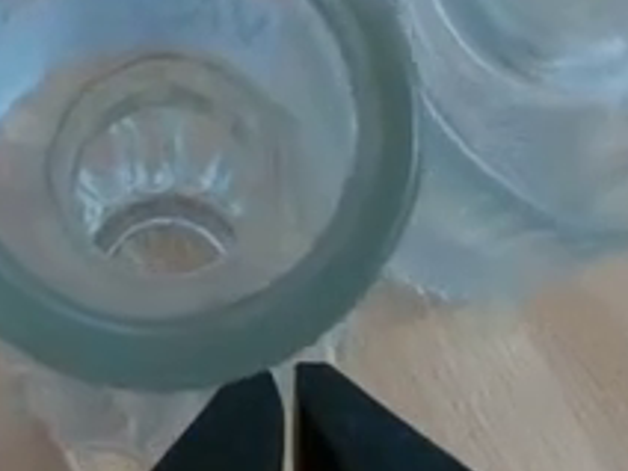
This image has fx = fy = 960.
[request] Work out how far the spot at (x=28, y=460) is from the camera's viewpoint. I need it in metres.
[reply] Looks like 0.210 m.
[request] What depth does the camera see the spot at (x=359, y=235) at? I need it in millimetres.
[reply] Roughly 102 mm.
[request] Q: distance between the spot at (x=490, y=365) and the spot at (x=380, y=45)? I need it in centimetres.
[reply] They're about 9.5 cm apart.
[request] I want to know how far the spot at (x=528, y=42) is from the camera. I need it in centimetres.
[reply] Looks like 11.2 cm.
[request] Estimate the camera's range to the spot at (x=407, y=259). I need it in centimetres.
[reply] I'd estimate 18.0 cm.
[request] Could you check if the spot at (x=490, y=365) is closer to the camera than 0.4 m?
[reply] Yes
